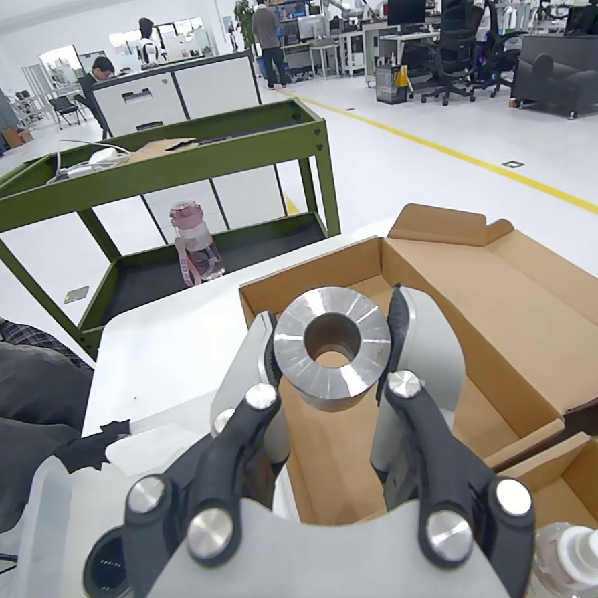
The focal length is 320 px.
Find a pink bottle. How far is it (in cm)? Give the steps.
Pixel: (202, 261)
Opposite edges: (177, 247), (211, 235)
Size in the image = √((211 − 177)² + (247 − 235)²) = 36 px
True size ≈ 9.2 cm
Depth = focal length × true size / size in the image = 320 × 9.2 / 36 = 81.8 cm
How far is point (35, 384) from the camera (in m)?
0.564
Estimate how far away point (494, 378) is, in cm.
30.5
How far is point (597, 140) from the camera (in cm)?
236.8
